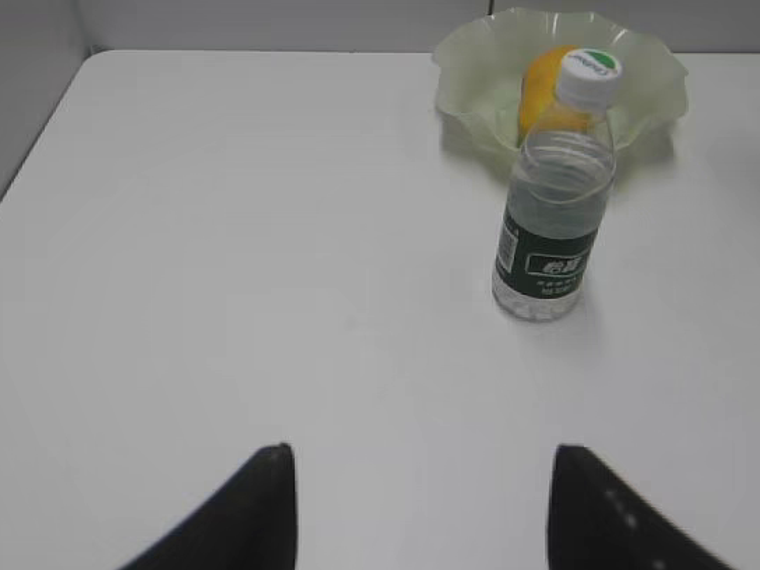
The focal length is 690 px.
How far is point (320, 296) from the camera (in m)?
0.47
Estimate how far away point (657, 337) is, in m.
0.45
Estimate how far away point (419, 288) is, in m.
0.47
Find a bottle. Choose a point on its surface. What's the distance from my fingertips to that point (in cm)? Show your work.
Where the fingertips would meet: at (421, 513), depth ≈ 12.0 cm
Bottle: at (562, 178), depth ≈ 37.2 cm
Ahead = object depth - fingertip depth = 37.2 - 12.0 = 25.2 cm
Right of the fingertips ≈ 8.2 cm
Down from the fingertips ≈ -10.7 cm
Distance = √(ahead² + right² + down²) = √(25.2² + 8.2² + (-10.7)²) = 28.6 cm
